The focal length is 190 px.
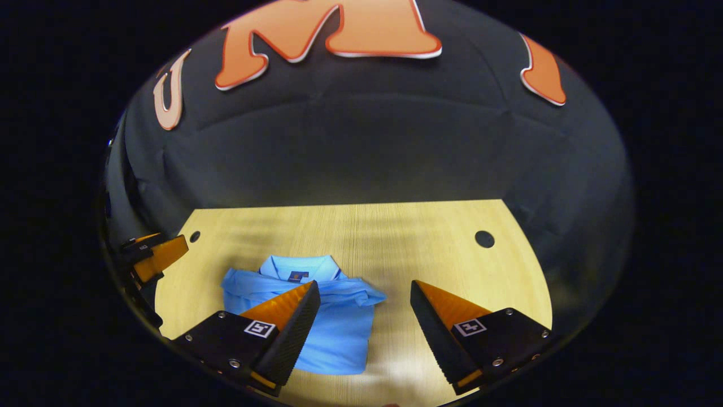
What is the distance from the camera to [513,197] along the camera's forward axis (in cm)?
40.8

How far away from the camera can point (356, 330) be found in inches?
9.10

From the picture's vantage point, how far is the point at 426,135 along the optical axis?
0.935 ft

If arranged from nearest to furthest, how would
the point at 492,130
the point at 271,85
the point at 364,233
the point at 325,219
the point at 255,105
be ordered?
the point at 271,85 < the point at 255,105 < the point at 492,130 < the point at 364,233 < the point at 325,219

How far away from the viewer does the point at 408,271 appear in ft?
1.044

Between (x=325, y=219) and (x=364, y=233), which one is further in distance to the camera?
(x=325, y=219)

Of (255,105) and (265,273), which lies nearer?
(255,105)

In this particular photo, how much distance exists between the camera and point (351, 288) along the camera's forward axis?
28.2cm

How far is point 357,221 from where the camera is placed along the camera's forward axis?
0.432m

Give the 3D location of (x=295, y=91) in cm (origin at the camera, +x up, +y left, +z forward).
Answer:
(19.5, 9.8, 19.9)

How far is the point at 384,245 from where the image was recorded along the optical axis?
14.67 inches

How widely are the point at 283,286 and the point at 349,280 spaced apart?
129 millimetres

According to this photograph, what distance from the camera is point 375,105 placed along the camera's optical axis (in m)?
0.236

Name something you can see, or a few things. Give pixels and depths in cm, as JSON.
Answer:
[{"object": "light blue shirt", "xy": [339, 333], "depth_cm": 22.6}, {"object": "pale wooden table", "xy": [430, 226], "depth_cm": 40.1}]

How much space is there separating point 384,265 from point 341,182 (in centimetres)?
22.7

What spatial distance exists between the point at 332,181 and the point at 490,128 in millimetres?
365

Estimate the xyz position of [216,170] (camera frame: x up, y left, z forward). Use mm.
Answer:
(108, 374, 341)

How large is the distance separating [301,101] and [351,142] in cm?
12.3
